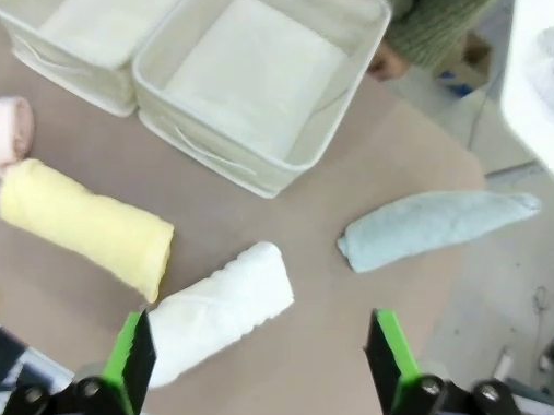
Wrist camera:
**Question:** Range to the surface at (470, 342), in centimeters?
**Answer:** 166.0 centimeters

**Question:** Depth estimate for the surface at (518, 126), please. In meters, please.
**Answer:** 0.706 meters

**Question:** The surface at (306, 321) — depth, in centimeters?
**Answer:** 52.5 centimeters

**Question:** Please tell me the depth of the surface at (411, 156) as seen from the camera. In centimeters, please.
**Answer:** 60.4 centimeters

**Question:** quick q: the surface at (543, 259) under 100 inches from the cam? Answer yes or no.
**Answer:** yes

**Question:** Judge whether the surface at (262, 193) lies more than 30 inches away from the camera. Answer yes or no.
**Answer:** no

